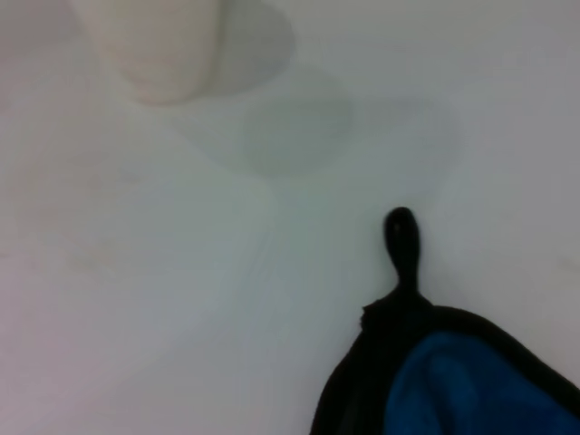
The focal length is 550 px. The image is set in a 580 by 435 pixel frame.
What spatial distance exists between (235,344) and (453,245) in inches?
3.95

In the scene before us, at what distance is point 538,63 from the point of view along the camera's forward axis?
0.927 ft

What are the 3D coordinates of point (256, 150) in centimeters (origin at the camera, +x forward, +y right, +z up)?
(25.4, -1.8, 3.2)

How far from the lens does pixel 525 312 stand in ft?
0.723

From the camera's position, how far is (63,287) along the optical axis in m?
0.222

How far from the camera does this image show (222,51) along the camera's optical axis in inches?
11.07

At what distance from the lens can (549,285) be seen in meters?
0.226

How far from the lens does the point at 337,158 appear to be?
0.254 metres

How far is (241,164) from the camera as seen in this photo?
0.251 meters

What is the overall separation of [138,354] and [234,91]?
0.433 feet

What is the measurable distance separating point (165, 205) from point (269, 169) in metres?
0.049

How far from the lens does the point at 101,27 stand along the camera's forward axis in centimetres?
22.5

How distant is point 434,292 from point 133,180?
13.9 cm

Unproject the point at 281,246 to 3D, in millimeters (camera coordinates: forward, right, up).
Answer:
(233, -6, -12)

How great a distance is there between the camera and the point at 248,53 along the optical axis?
11.07 inches

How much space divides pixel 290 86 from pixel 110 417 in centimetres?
16.8

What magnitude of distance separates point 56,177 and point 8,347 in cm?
7.6

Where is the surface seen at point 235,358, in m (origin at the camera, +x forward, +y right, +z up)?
(0.211, -0.023, -0.054)
